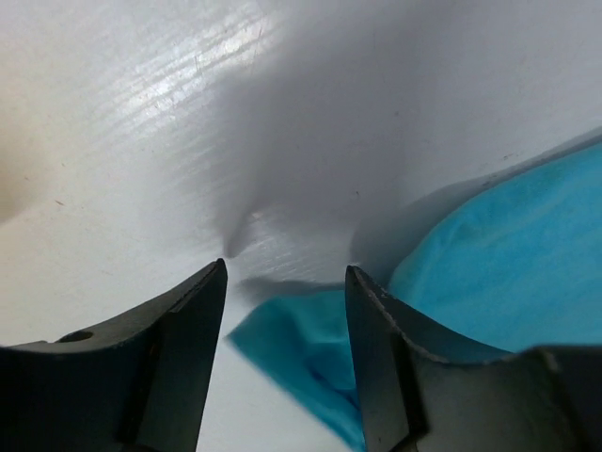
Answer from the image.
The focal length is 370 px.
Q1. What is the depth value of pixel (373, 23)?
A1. 0.113 meters, roughly.

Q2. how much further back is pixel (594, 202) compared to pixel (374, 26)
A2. Estimated 0.027 meters.

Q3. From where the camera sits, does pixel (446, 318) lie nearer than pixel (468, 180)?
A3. no

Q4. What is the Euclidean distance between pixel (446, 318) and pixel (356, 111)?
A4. Looks like 0.106 meters.

